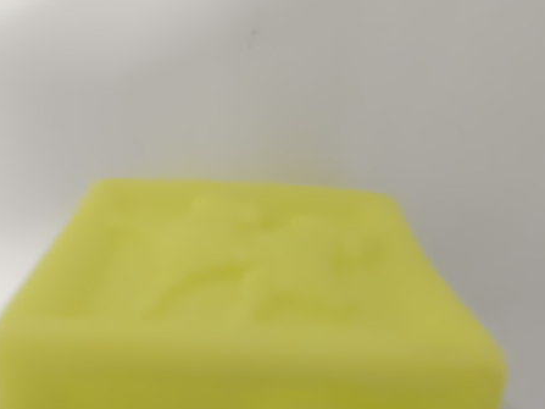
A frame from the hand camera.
Input: From the camera, how far is the surface at (194, 131)?
Output: 121 millimetres
Input: How far back from the lens is the surface at (274, 162)?
Output: 124 millimetres
Input: What's the distance to the surface at (455, 237) from the camera position?
Output: 131 millimetres
Input: What's the range from the camera to the surface at (189, 123)?
Output: 121 millimetres
Input: distance from camera to the surface at (327, 117)?
Output: 121 millimetres
Input: Estimate the camera's range to the surface at (207, 125).
Output: 121 millimetres
Input: depth of the surface at (35, 171)
Output: 123 millimetres
